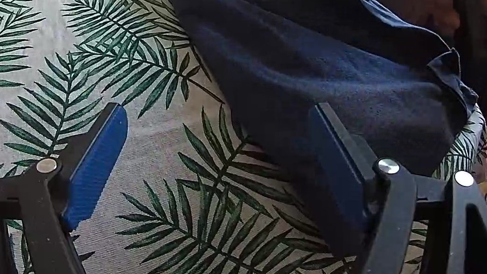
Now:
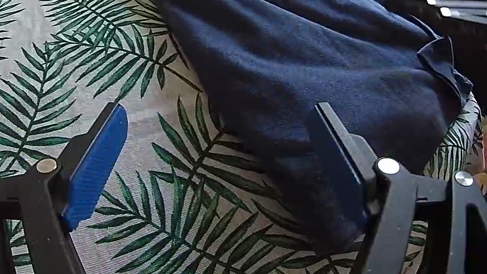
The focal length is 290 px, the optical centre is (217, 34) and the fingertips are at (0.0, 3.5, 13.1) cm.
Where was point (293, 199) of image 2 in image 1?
[311, 206]
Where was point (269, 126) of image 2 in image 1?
[287, 135]
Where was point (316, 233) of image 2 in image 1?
[331, 238]
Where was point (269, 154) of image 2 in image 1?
[289, 163]
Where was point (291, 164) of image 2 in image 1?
[309, 172]
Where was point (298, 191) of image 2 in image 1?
[316, 198]
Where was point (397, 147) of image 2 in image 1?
[405, 155]
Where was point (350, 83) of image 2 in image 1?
[365, 96]
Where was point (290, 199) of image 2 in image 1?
[309, 206]
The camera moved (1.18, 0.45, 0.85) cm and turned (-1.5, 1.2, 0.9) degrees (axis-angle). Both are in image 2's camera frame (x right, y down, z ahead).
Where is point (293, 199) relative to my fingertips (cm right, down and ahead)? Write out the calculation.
Match in image 1: (311, 206)
Lens distortion: too large to triangulate
Estimated depth ~ 13.1 cm
Right of the camera ~ 4.0 cm
Down from the camera ~ 8.7 cm
Offset = (right, down, depth) - fingertips = (4.0, 8.7, 13.1) - (0.0, 3.5, 13.1) = (4.0, 5.2, 0.0) cm
Is that point where the fingertips would close? no
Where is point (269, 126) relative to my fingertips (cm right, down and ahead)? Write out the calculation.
Match in image 1: (287, 135)
Lens distortion: too large to triangulate
Estimated depth ~ 15.6 cm
Right of the camera ~ 2.9 cm
Down from the camera ~ 5.2 cm
Offset = (right, down, depth) - fingertips = (2.9, 5.2, 15.6) - (0.0, 3.5, 13.1) = (2.9, 1.7, 2.5) cm
Is that point where the fingertips would close? no
